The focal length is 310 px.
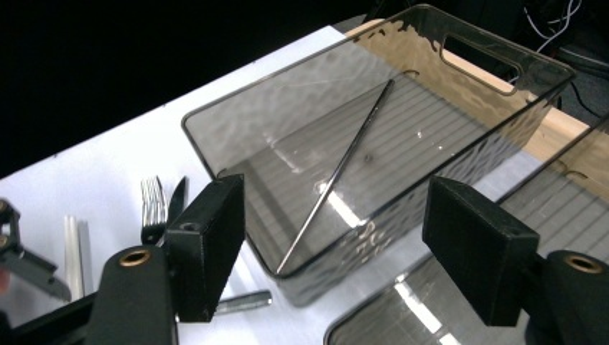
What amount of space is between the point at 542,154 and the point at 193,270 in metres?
0.31

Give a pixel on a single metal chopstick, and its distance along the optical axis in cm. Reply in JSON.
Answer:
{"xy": [333, 178], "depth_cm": 28.0}

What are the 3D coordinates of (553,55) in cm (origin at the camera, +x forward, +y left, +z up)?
(132.8, -107.4, 50.7)

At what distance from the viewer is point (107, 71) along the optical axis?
95.9 centimetres

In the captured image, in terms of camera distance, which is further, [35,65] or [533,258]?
[35,65]

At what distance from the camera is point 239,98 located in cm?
25.8

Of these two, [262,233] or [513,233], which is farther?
[262,233]

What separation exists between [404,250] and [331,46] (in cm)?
18.5

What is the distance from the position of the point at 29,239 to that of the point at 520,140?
43.9 centimetres

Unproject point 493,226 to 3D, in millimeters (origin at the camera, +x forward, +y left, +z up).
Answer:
(72, -44, -12)

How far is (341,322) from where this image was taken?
0.15 meters

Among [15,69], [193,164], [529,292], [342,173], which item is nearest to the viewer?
[529,292]

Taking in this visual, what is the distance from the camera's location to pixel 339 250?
17.8cm

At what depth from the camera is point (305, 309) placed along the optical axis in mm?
223

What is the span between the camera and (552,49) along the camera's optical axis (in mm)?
1284

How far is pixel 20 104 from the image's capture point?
87.5cm

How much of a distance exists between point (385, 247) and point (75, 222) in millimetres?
275

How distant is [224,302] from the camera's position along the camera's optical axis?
0.22 metres
